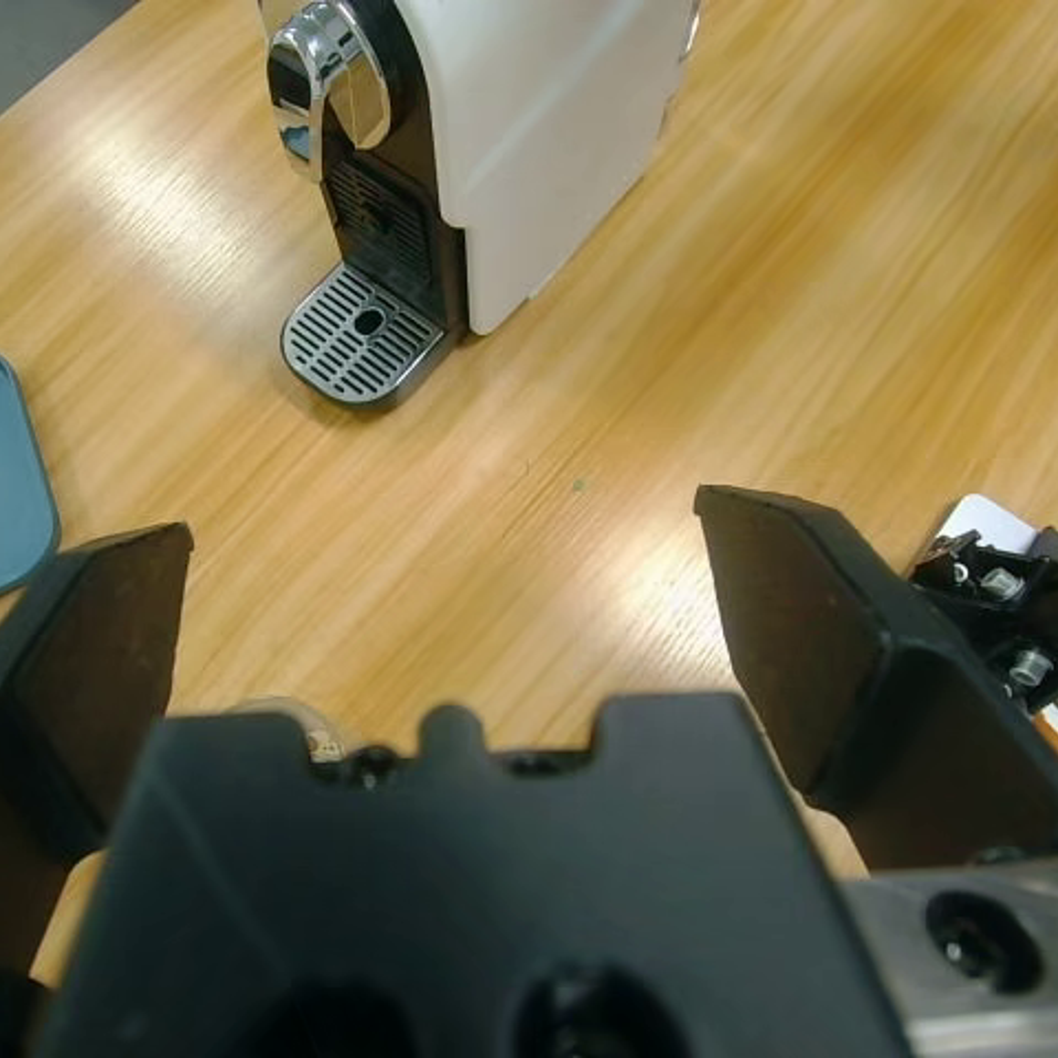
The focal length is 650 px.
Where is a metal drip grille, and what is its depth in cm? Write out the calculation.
Pixel: (355, 342)
Edges: (323, 390), (392, 293)
Apparent size = √((392 - 323)² + (390 - 293)²) = 119 px
True size ≈ 7.4 cm
Depth = focal length · true size / apparent size = 650 · 7.4 / 119 = 40.4 cm
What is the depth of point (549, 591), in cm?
36.5
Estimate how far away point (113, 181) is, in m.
0.463
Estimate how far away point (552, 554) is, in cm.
37.1
